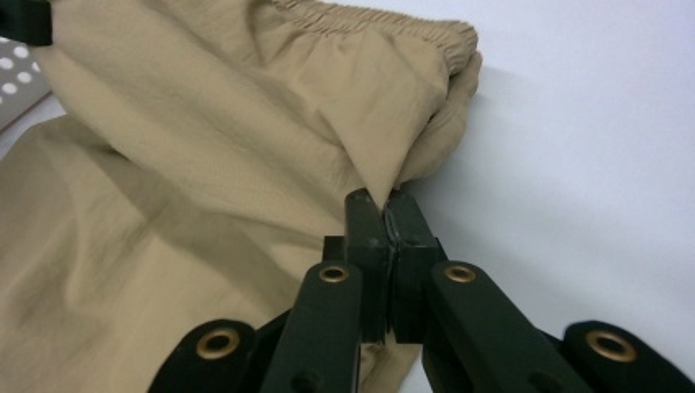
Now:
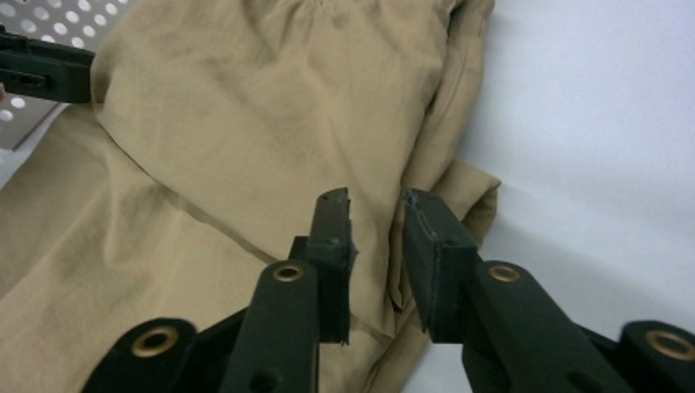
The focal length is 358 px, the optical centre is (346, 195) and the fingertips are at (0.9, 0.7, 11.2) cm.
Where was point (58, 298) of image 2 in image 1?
[13, 345]
